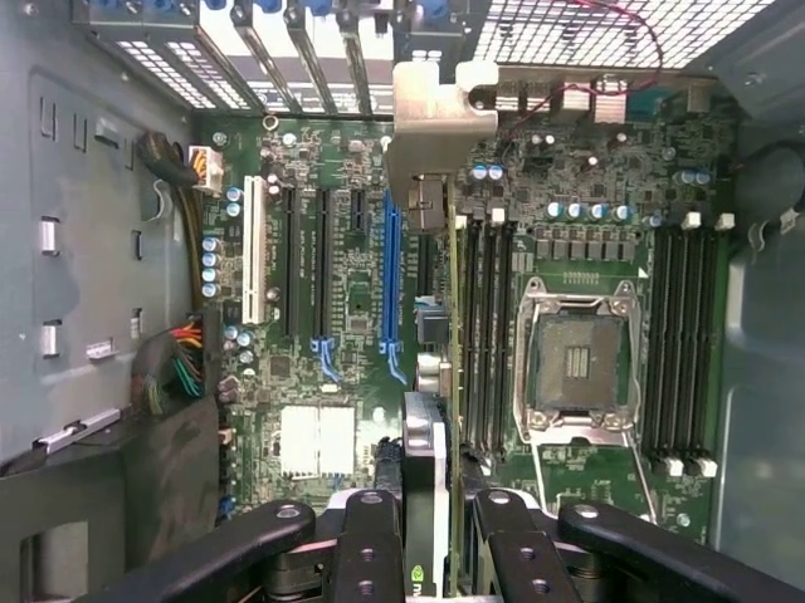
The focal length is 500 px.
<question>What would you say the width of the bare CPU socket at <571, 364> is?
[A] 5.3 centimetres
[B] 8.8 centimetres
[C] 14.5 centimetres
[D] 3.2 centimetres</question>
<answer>[A] 5.3 centimetres</answer>
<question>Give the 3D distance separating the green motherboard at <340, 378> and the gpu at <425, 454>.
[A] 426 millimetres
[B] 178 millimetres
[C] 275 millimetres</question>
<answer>[B] 178 millimetres</answer>
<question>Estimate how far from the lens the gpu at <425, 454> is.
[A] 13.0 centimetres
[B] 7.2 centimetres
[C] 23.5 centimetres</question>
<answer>[A] 13.0 centimetres</answer>
